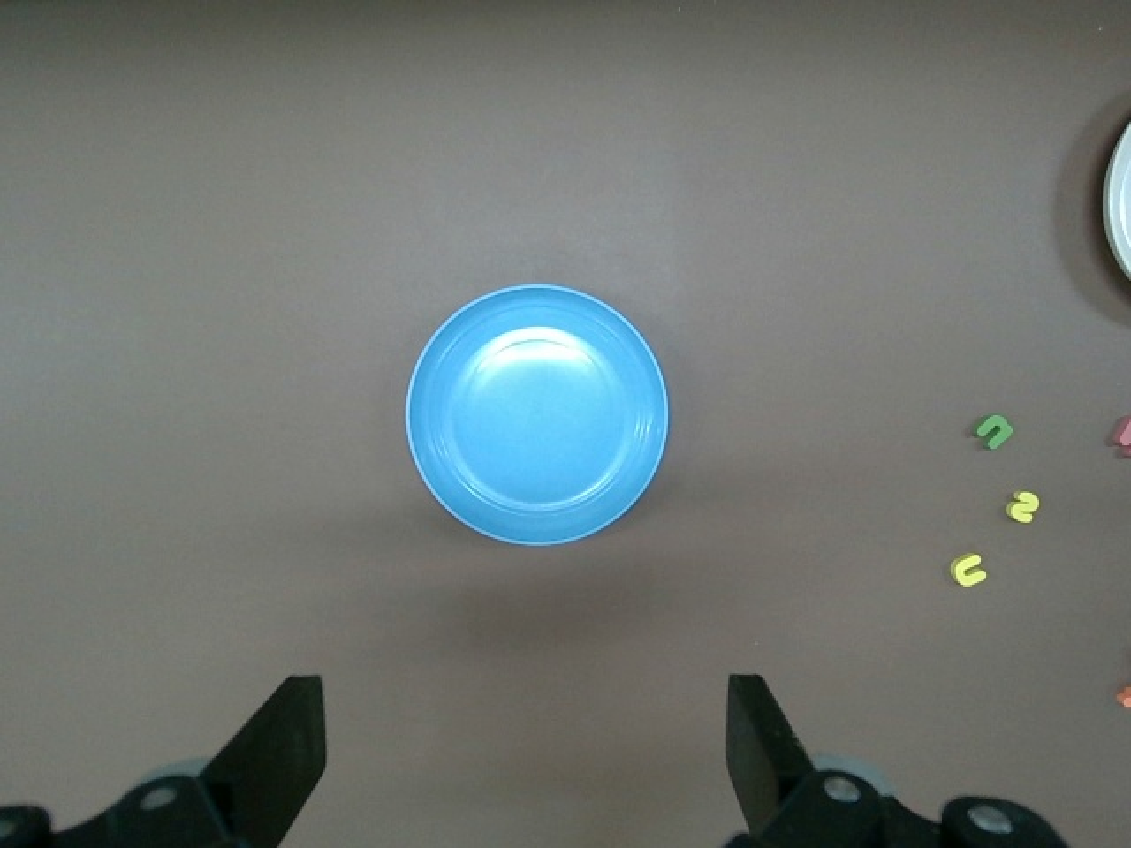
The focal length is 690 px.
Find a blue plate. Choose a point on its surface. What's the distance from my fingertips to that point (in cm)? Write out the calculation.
Where the fingertips would meet: at (527, 690), depth ≈ 16.4 cm
Blue plate: at (539, 416), depth ≈ 53.4 cm
Forward = object depth − fingertip depth = 53.4 − 16.4 = 37.0 cm
Right of the fingertips ≈ -1.4 cm
Down from the fingertips ≈ -7.4 cm
Total distance = √(forward² + right² + down²) = √(37.0² + (-1.4)² + (-7.4)²) = 37.8 cm
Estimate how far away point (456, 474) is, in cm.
53.2
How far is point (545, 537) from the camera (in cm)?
52.7
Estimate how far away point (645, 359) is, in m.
0.515
